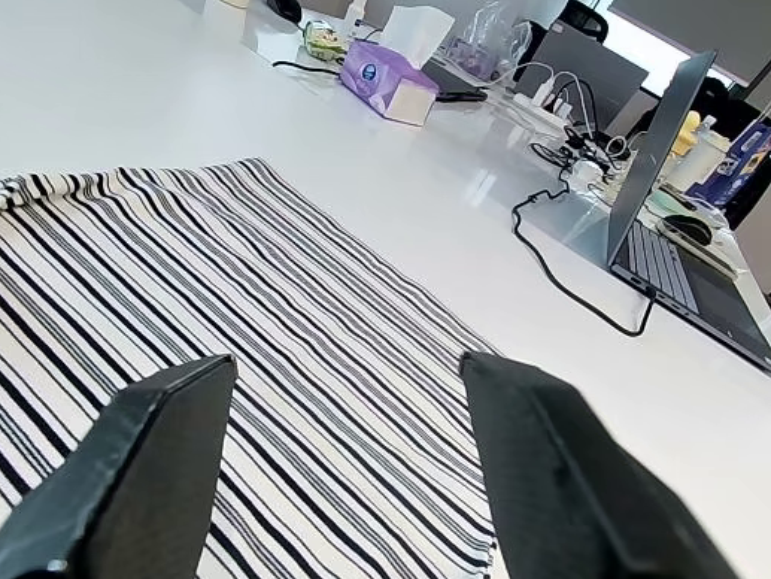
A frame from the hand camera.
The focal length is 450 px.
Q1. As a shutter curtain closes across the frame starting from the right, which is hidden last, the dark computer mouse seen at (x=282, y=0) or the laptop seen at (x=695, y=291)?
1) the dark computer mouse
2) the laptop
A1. 1)

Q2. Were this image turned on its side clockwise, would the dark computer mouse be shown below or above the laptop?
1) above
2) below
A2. 1)

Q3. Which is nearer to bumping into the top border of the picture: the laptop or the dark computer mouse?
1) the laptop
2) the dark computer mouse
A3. 2)

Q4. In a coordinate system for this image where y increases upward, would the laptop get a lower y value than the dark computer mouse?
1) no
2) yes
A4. 2)

